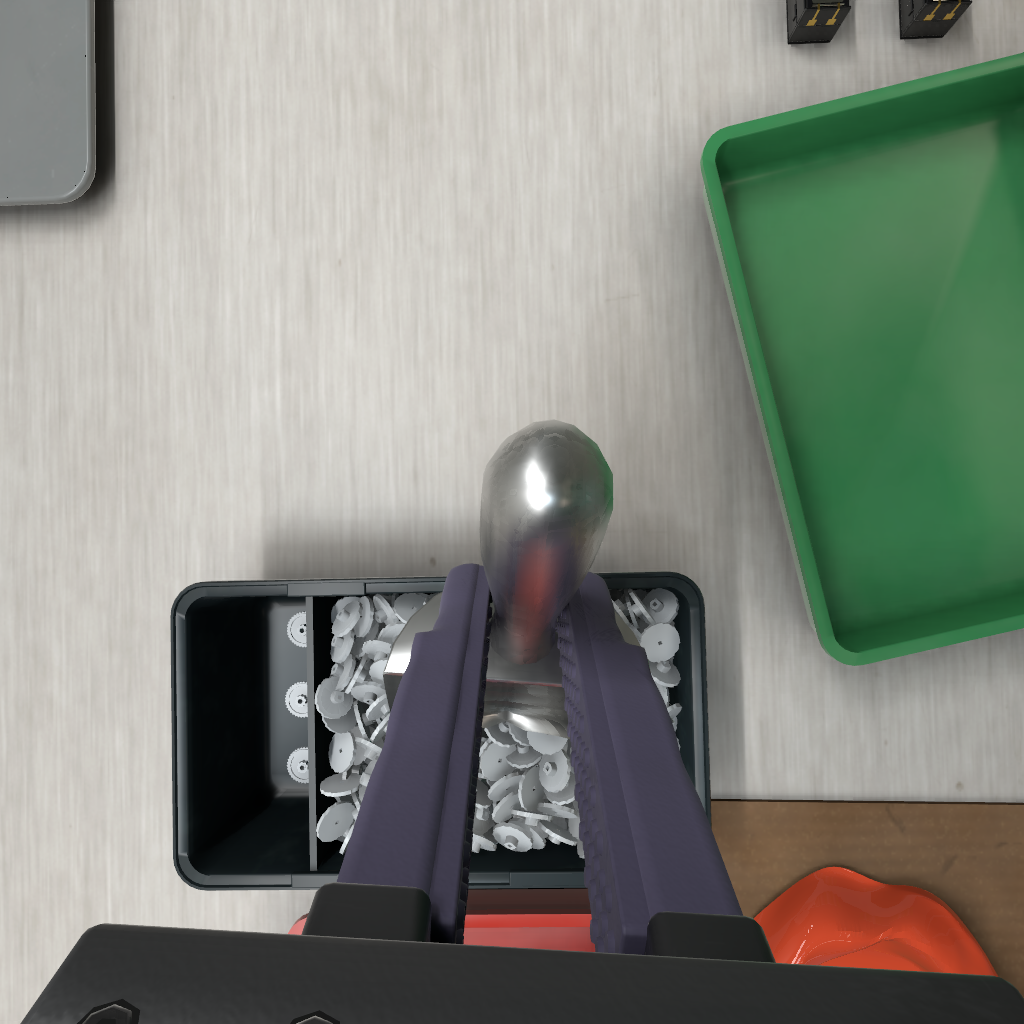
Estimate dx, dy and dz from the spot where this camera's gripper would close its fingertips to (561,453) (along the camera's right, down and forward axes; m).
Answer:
(0.004, -0.031, -0.072)

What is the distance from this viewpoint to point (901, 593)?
334 millimetres

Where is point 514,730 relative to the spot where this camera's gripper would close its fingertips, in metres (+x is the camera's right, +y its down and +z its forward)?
(-0.002, 0.076, 0.121)

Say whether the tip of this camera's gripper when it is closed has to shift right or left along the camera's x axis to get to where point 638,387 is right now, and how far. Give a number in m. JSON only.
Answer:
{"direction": "right", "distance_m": 0.065}

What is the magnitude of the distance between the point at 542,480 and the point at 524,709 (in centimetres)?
21.1

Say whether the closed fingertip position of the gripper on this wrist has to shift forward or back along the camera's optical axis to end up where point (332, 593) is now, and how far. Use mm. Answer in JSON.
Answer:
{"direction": "forward", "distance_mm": 112}

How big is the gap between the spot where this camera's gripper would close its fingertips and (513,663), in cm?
1.8

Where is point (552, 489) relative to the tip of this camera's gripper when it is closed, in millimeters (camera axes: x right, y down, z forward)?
(2, -26, -75)

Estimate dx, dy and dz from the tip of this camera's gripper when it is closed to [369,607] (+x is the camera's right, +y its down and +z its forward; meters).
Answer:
(-0.068, 0.021, 0.122)

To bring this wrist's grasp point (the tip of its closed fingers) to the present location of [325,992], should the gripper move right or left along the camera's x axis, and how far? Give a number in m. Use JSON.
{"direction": "left", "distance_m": 0.018}

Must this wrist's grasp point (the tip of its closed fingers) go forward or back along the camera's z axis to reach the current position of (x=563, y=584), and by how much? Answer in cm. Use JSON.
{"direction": "back", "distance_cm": 5.4}

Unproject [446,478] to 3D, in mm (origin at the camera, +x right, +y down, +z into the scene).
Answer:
(-36, -18, 345)

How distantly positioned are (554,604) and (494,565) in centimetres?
1.7

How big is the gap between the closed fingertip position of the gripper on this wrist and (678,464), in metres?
0.201

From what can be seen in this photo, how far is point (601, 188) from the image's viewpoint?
347mm

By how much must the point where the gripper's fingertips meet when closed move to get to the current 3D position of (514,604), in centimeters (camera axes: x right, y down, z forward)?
(-0.3, -0.4, -4.2)

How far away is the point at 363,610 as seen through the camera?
293 mm

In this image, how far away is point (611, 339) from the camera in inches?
13.57

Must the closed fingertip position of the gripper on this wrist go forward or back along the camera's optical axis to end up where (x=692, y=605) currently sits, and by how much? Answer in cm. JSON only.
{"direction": "forward", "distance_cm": 10.9}
